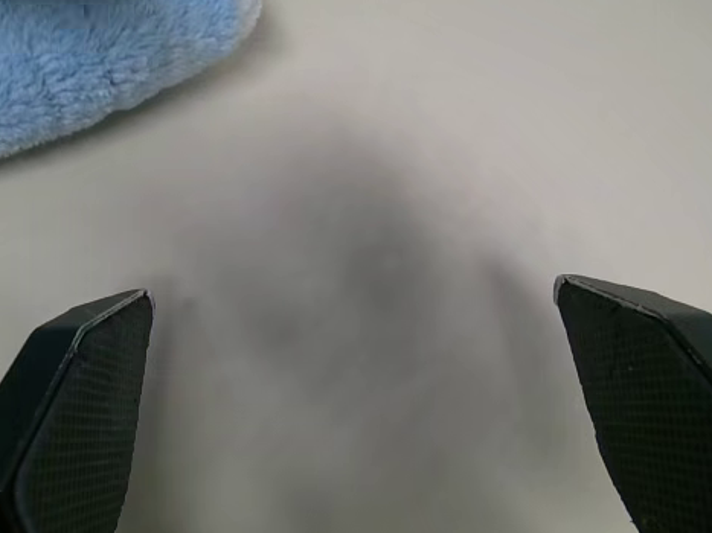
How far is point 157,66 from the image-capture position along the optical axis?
0.382ft

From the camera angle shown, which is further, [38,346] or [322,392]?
[322,392]

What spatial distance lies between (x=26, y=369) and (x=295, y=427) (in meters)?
0.054

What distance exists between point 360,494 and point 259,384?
26 millimetres

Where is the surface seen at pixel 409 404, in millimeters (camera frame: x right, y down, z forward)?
(10, 26, 113)

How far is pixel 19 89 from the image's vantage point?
101 millimetres

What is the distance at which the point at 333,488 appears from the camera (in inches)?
4.06

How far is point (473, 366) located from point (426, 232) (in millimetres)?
32

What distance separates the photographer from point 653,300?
8.5 centimetres

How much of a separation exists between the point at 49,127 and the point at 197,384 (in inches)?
2.18

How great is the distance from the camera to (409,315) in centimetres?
12.5

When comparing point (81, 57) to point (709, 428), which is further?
point (81, 57)

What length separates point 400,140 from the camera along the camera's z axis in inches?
5.65

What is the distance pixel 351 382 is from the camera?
115mm

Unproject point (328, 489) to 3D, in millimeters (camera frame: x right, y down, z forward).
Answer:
(-5, 38, 103)

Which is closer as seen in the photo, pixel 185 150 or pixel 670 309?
pixel 670 309

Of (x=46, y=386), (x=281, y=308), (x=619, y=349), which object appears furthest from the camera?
(x=281, y=308)

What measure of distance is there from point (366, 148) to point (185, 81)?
43mm

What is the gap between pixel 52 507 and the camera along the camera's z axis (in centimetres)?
6.0

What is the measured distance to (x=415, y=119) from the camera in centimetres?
14.7

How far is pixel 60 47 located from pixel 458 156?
89 mm

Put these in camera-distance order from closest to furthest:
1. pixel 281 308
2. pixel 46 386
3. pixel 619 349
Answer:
pixel 46 386
pixel 619 349
pixel 281 308

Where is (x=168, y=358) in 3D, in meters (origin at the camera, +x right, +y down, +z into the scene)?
(-0.035, 0.017, 0.108)
